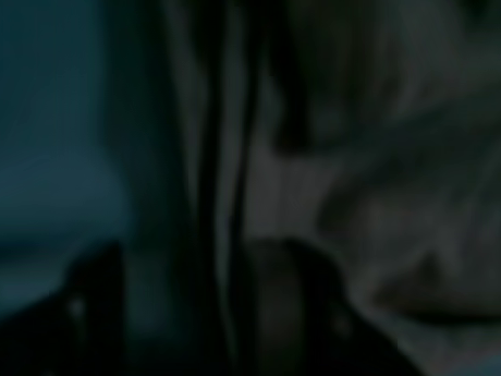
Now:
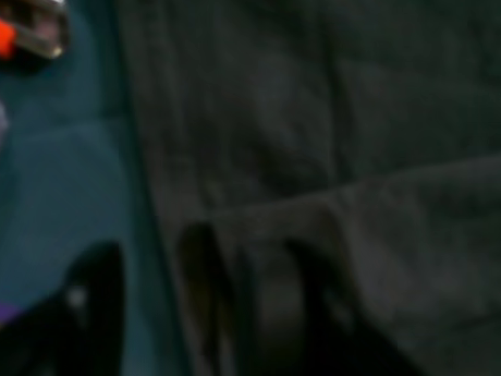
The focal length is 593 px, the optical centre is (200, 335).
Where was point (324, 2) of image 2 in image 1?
out of view
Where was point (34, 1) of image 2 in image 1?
out of view
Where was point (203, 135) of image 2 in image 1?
out of view
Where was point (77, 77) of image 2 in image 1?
out of view
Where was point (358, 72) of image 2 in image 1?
out of view
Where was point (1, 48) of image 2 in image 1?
out of view
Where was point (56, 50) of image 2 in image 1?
out of view
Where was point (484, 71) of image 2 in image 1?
out of view
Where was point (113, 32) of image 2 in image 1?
out of view
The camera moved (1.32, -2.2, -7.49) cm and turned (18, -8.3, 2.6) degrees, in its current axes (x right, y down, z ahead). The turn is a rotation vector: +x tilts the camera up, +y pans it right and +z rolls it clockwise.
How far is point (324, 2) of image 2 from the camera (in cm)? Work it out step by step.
Match in image 1: out of view, so can't triangulate
Depth by eye ≈ 19.7 cm
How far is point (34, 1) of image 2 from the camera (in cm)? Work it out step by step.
Match in image 1: out of view, so can't triangulate
Depth by eye ≈ 19.8 cm
